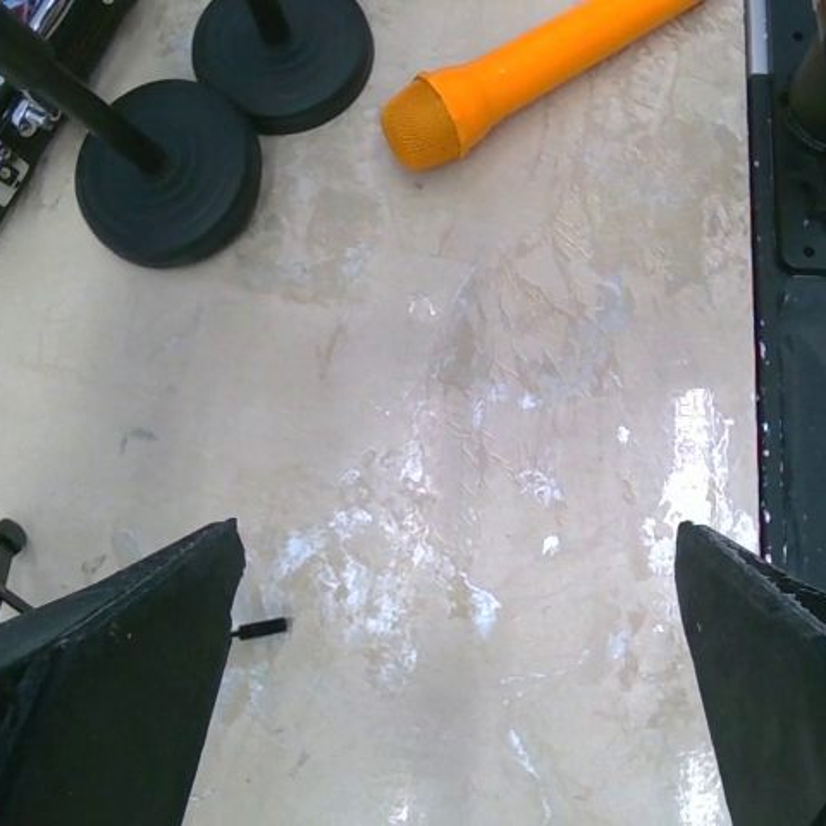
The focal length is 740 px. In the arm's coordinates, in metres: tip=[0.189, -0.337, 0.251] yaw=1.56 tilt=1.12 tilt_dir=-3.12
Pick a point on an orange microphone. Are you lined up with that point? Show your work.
Orange microphone: at (451, 104)
Spot straight below the gripper: (504, 594)
Error right in the picture ≈ -0.026 m
Error up in the picture ≈ 0.252 m
Picture right, in the arm's axes = (cos(yaw), sin(yaw)) = (cos(1.56), sin(1.56)) = (0.011, 1.000)
Picture up, in the arm's axes = (-sin(yaw), cos(yaw)) = (-1.000, 0.011)
Move = error right × picture right + error up × picture up = -0.026 × (0.011, 1.000) + 0.252 × (-1.000, 0.011) = (-0.252, -0.023) m
Goal = tip + move = (0.189, -0.337) + (-0.252, -0.023) = (-0.063, -0.360) m
Distance to move = √((-0.252)² + (-0.023)²) = 0.253 m
Lined up (within 0.02 m)? 0.253 ≥ 0.02, so no
